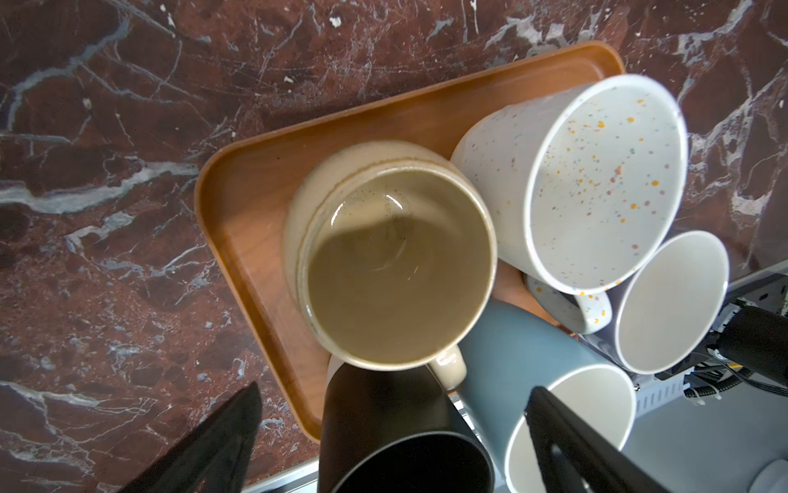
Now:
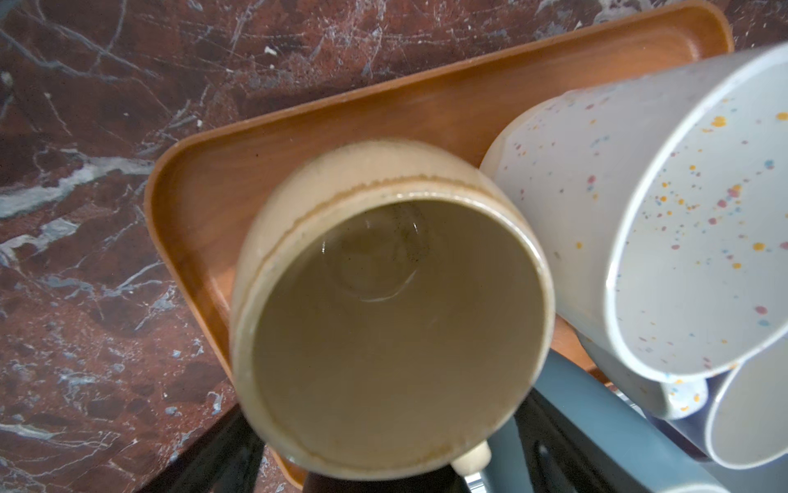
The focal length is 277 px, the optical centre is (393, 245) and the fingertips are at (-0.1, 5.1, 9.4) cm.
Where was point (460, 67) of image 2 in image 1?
[430, 89]
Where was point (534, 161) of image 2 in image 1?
[483, 153]
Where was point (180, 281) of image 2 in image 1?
[219, 258]
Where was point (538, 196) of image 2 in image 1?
[485, 176]
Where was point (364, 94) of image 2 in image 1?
[361, 110]
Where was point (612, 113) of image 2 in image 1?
[524, 118]
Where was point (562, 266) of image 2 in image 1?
[501, 219]
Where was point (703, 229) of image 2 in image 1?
[604, 199]
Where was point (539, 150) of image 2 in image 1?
[485, 146]
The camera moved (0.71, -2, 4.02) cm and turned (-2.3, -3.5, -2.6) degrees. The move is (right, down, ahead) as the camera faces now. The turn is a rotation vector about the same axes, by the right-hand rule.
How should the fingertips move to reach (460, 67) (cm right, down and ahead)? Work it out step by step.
Same point in image 1: (430, 89)
Lens distortion: small
Without the rotation = (430, 89) rotated by (2.3, 3.5, 2.6) degrees = (456, 74)
Shift in y = 74 − 67 = 7 px, too small to triangulate
Estimated depth ≈ 12.6 cm
Right of the camera ≈ 3.1 cm
Down from the camera ≈ -7.6 cm
From the fingertips = (right, down, depth) − fingertips = (3.1, -7.6, 12.6) − (-0.1, 5.1, 9.4) = (3.2, -12.7, 3.2) cm
Would the fingertips close on that exact spot? no
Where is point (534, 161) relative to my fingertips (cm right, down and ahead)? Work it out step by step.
Same point in image 1: (483, 153)
Lens distortion: small
Without the rotation = (483, 153) rotated by (2.3, 3.5, 2.6) degrees = (508, 143)
Shift in x = 508 − 534 = -26 px
Pixels from centre = 508 − 393 = 115 px
Depth = (focal length × move right − pixels from centre × move ahead) / shift = (277 × 0.71 − 115 × 4.02) / (-26) = (196.67 − 462.3) / (-26) = -265.63 / (-26) = 10.2 cm
Right of the camera ≈ 5.2 cm
Down from the camera ≈ -2.9 cm
From the fingertips = (right, down, depth) − fingertips = (5.2, -2.9, 10.2) − (-0.1, 5.1, 9.4) = (5.3, -8.0, 0.8) cm
Would the fingertips close on that exact spot? no
